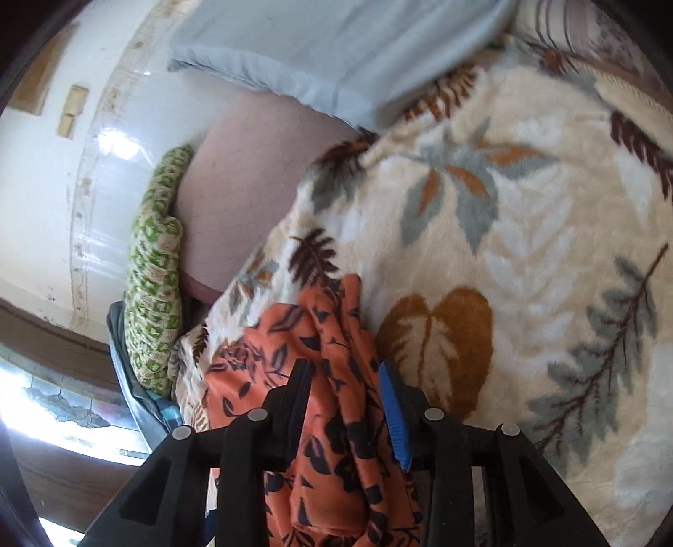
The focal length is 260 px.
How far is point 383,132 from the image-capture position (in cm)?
25.7

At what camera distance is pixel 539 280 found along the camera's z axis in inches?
5.11

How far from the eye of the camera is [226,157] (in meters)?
0.361

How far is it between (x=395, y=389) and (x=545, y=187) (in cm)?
17.5

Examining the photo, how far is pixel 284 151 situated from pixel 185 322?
465 mm

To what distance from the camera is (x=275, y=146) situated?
0.344 metres

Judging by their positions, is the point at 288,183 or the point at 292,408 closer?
the point at 292,408

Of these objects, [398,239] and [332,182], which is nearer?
[398,239]

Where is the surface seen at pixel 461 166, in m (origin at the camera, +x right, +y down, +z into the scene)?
(0.100, -0.108, 0.179)

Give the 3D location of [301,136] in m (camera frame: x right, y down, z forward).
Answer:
(-0.060, -0.242, 0.335)

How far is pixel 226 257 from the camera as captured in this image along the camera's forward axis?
0.467 meters

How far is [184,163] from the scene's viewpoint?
0.488 m

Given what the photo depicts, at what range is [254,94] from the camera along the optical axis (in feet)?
1.002

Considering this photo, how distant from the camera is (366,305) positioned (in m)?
0.228

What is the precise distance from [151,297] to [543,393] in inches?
23.81

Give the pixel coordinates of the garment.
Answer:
[332, 379]

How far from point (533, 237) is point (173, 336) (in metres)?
0.665

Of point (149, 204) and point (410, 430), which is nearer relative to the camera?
point (410, 430)
